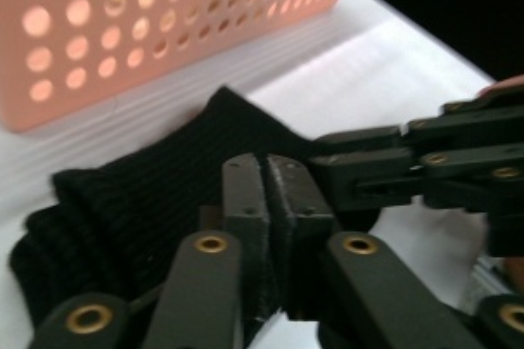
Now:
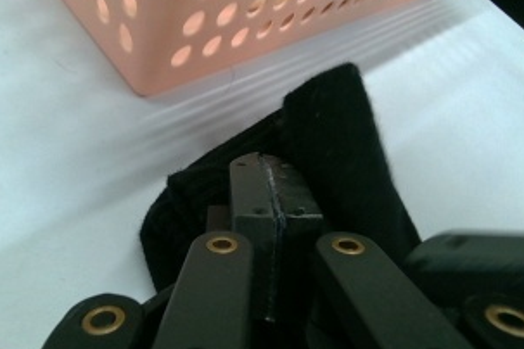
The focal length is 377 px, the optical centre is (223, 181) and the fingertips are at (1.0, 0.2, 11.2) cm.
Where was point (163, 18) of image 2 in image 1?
out of view
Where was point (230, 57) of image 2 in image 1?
[108, 87]
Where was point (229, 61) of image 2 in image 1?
[108, 91]
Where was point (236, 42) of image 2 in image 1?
[105, 72]
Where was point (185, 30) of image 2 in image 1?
[32, 66]
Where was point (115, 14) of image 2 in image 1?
out of view
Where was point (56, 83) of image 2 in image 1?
out of view
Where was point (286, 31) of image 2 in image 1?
[164, 58]
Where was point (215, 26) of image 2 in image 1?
[68, 60]
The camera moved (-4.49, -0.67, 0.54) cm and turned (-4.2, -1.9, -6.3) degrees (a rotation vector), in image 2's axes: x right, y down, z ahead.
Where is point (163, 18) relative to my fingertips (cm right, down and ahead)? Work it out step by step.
In image 1: out of view, so can't triangulate
Depth ≈ 11.5 cm
Right of the camera = (x − centre x) × depth / focal length = (163 − 223) × 11.5 / 377 = -1.8 cm
Down from the camera = (y − centre y) × depth / focal length = (18 − 181) × 11.5 / 377 = -5.0 cm
Offset = (right, down, depth) − fingertips = (-1.8, -5.0, 11.5) − (1.0, 0.2, 11.2) = (-2.8, -5.2, 0.3) cm
Would the fingertips close on that exact spot? no
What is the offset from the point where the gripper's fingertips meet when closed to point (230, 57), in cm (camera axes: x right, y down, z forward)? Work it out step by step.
In image 1: (108, 87)
Lens distortion: small
With the camera's turn undone = (108, 87) rotated by (4.2, 1.9, 6.3) degrees = (132, 46)
Parallax in x = 132 − 230 = -98 px
Pixels from centre = 132 − 223 = -91 px
Depth = (focal length × move right − pixels from centre × move ahead) / parallax = (377 × (-4.49) − (-91) × 0.54) / (-98) = (-1692.73 − (-49.14)) / (-98) = -1643.59 / (-98) = 16.8 cm
Right of the camera = (x − centre x) × depth / focal length = (230 − 223) × 16.8 / 377 = 0.3 cm
Down from the camera = (y − centre y) × depth / focal length = (57 − 181) × 16.8 / 377 = -5.5 cm
Offset = (right, down, depth) − fingertips = (0.3, -5.5, 16.8) − (1.0, 0.2, 11.2) = (-0.7, -5.7, 5.6) cm
Would the fingertips close on that exact spot? no
